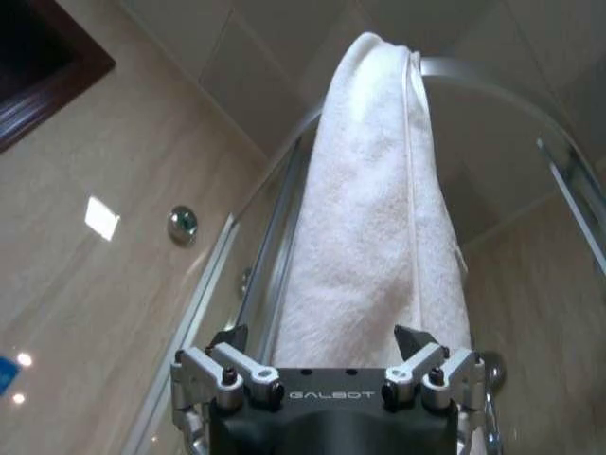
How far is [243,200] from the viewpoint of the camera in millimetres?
1034

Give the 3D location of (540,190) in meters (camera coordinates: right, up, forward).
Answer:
(0.852, 0.114, 1.118)

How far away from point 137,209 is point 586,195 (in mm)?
1102

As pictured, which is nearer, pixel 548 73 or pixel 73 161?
pixel 73 161

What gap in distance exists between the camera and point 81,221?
0.796 m

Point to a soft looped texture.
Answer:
(374, 218)

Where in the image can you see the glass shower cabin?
(492, 81)

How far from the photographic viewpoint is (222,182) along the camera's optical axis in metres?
1.144

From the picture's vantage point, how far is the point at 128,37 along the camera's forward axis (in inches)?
43.73

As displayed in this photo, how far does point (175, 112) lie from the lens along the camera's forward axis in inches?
44.30

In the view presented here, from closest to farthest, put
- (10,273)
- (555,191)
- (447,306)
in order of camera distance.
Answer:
(447,306) < (10,273) < (555,191)

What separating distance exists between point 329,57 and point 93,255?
865mm

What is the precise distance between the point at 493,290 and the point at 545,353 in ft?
0.795

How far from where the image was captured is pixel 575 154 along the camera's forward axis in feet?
2.267

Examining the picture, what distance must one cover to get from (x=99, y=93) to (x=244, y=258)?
595 millimetres

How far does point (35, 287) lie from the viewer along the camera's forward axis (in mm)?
690

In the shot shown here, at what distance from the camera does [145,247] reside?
2.873ft

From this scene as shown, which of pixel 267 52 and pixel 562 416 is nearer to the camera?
pixel 562 416

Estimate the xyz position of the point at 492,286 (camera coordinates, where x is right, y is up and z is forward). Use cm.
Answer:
(69.3, -15.3, 114.1)
